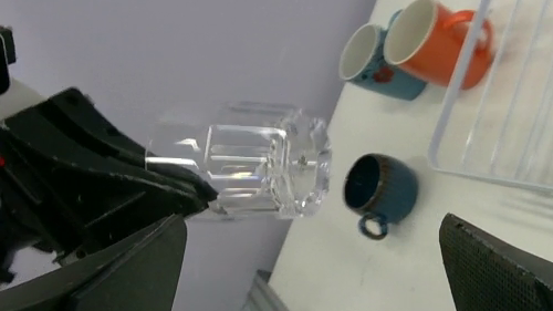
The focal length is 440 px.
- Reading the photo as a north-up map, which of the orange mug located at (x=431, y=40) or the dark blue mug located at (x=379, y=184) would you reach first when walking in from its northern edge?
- the orange mug
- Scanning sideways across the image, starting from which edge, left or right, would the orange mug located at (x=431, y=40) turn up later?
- left
